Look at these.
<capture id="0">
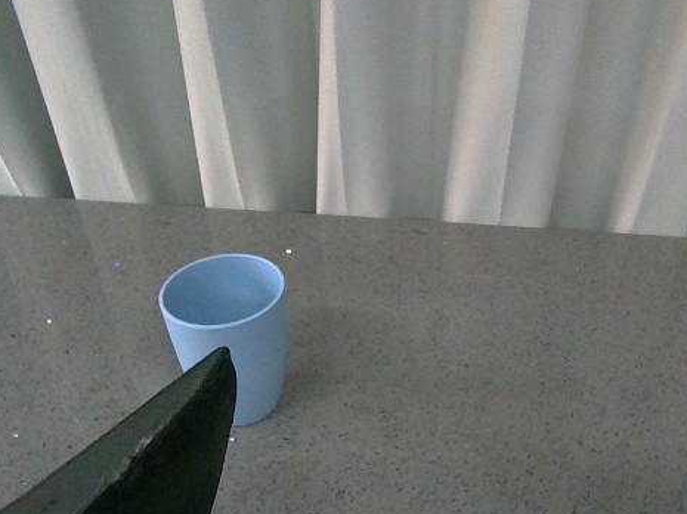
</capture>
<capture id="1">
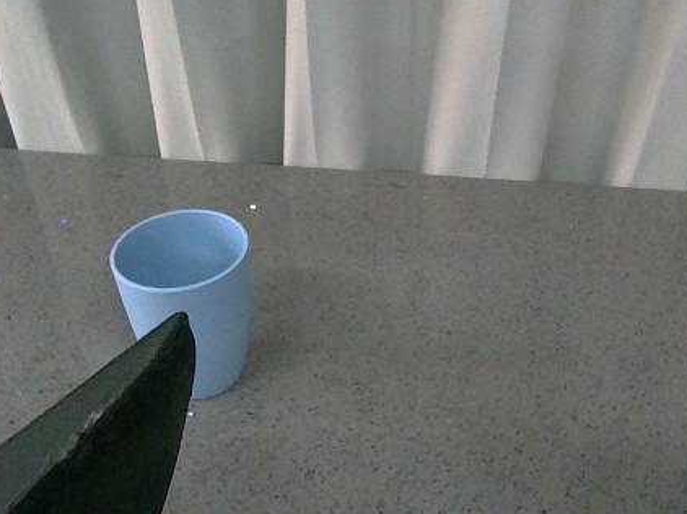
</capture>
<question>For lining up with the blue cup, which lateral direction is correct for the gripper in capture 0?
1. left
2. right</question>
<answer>1. left</answer>
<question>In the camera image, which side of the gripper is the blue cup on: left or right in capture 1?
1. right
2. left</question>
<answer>2. left</answer>
